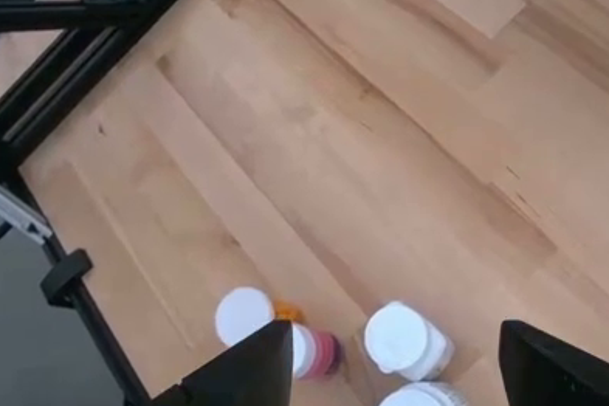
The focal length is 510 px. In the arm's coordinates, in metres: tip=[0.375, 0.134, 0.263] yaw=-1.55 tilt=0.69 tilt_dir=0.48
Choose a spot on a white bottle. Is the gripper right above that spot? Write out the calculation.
White bottle: pixel (408, 347)
Going straight down, the gripper lands at: (504, 369)
Offset right in the picture ≈ -0.049 m
Offset up in the picture ≈ 0.012 m
Picture right, in the arm's axes = (cos(yaw), sin(yaw)) = (cos(-1.55), sin(-1.55)) = (0.021, -1.000)
Picture up, in the arm's axes = (-sin(yaw), cos(yaw)) = (1.000, 0.021)
Move = offset right · picture right + offset up · picture up = -0.049 · (0.021, -1.000) + 0.012 · (1.000, 0.021) = (0.011, 0.049) m
Target = tip + move = (0.375, 0.134) + (0.011, 0.049) = (0.386, 0.183) m
Distance to move = √(0.011² + 0.049²) = 0.050 m
Lined up (within 0.02 m)? 0.050 ≥ 0.02, so no
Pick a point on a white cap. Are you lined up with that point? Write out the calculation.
White cap: pixel (245, 310)
Going straight down, the gripper lands at: (504, 369)
Offset right in the picture ≈ -0.171 m
Offset up in the picture ≈ 0.042 m
Picture right, in the arm's axes = (cos(yaw), sin(yaw)) = (cos(-1.55), sin(-1.55)) = (0.021, -1.000)
Picture up, in the arm's axes = (-sin(yaw), cos(yaw)) = (1.000, 0.021)
Move = offset right · picture right + offset up · picture up = -0.171 · (0.021, -1.000) + 0.042 · (1.000, 0.021) = (0.038, 0.172) m
Target = tip + move = (0.375, 0.134) + (0.038, 0.172) = (0.413, 0.306) m
Distance to move = √(0.038² + 0.172²) = 0.176 m
Lined up (within 0.02 m)? 0.176 ≥ 0.02, so no
